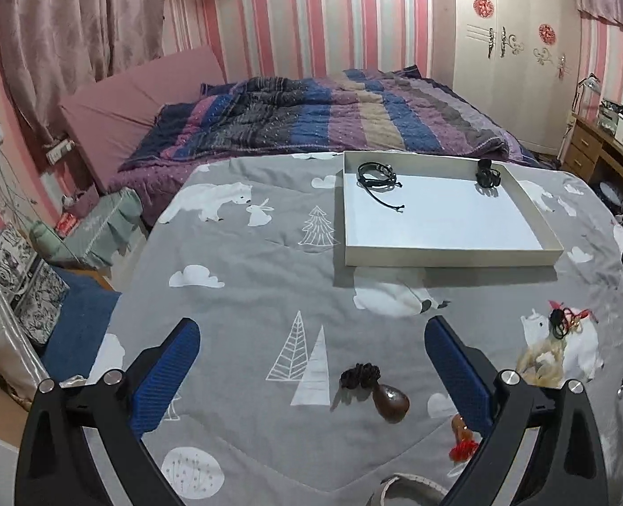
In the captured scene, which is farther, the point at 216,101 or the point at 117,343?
the point at 216,101

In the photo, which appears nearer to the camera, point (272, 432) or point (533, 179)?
point (272, 432)

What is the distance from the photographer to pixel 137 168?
1137 mm

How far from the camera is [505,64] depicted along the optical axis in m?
1.531

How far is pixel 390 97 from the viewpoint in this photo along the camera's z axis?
150.6cm

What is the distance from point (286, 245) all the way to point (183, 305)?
0.497 feet

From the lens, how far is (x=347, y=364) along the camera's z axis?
0.242m

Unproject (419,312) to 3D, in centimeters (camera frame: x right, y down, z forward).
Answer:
(11.5, 6.4, 27.4)

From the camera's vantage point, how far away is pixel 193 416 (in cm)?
20.6

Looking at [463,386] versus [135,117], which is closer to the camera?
[463,386]

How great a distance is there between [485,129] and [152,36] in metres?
2.241

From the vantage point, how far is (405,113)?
129.9 centimetres

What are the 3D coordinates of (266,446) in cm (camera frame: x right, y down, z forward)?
(-3.8, 16.6, 19.0)

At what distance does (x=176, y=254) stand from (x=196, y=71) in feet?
7.882

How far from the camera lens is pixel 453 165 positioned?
44.2 centimetres

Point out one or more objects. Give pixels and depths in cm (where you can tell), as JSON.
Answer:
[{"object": "white tray", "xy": [449, 256], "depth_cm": 29.6}, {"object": "black cord bracelet", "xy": [377, 178]}, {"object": "dark knotted cord", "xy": [366, 376]}, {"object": "grey printed cover", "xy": [239, 271], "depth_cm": 32.6}]

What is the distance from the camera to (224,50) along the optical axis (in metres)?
2.181

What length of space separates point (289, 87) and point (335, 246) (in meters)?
1.593
